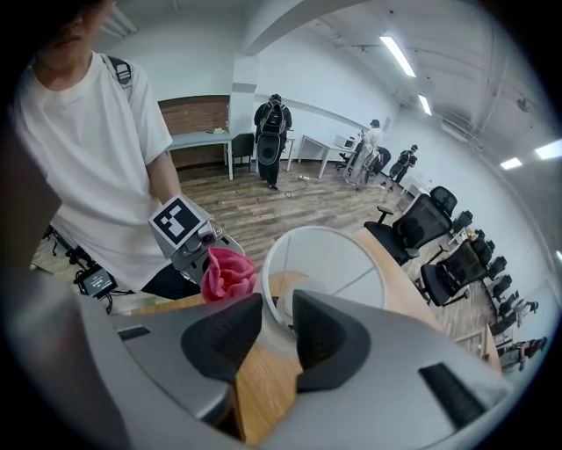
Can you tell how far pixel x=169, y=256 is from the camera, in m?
0.15 m
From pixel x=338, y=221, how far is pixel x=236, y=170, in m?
2.18 m
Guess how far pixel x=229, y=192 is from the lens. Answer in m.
2.04 m
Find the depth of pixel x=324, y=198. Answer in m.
2.38 m
